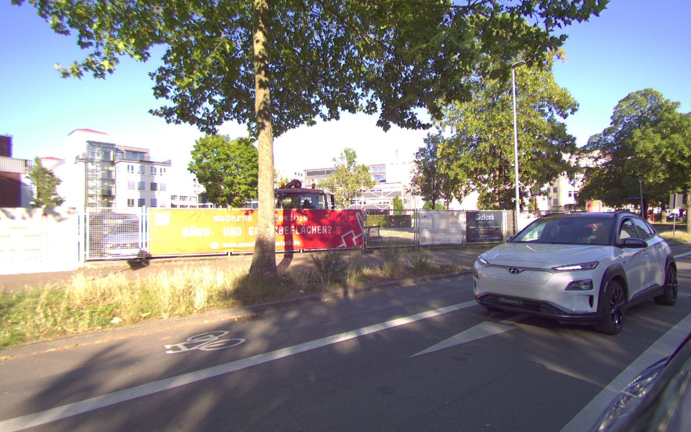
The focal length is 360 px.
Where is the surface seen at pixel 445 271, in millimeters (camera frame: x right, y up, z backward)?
(2628, -1421, -9649)

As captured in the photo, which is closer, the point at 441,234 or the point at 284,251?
the point at 284,251

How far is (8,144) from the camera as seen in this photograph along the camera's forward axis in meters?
47.8

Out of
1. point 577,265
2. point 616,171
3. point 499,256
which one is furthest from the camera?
point 616,171

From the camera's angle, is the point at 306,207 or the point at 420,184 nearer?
the point at 306,207

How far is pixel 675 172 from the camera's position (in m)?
26.2

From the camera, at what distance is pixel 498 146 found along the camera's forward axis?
73.3 ft

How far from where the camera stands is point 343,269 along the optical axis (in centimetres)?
881

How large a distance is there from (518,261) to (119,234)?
11016mm

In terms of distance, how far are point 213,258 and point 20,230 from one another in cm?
513

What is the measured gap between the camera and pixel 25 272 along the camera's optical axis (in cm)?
981

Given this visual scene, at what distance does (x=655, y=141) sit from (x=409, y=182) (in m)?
17.2

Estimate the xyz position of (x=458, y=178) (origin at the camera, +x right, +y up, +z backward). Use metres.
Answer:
(7.31, 2.35, -23.65)

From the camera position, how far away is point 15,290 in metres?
6.60

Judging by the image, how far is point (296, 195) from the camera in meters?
15.6

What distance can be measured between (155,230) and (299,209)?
4.76 m

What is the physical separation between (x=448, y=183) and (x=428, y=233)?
31.1ft

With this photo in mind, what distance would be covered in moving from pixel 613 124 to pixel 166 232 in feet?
161

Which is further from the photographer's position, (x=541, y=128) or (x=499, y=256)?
(x=541, y=128)

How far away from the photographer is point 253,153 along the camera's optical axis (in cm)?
3282

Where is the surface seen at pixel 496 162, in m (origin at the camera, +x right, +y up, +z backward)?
(8.48, 2.89, -20.45)

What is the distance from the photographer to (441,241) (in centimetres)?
1597

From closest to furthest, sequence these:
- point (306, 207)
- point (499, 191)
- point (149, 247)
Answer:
point (149, 247), point (306, 207), point (499, 191)
